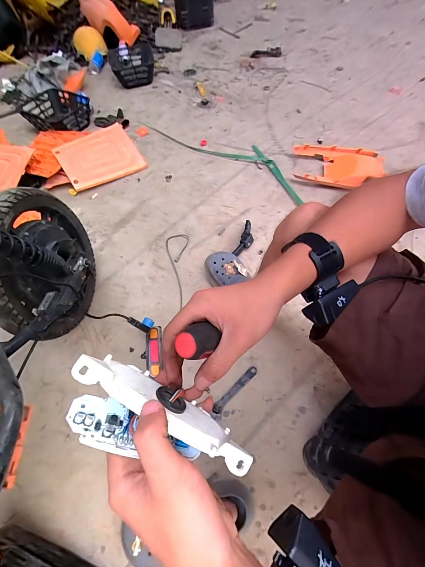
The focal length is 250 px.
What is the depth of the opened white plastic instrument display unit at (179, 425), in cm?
21.6
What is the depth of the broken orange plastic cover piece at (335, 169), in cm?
114.3
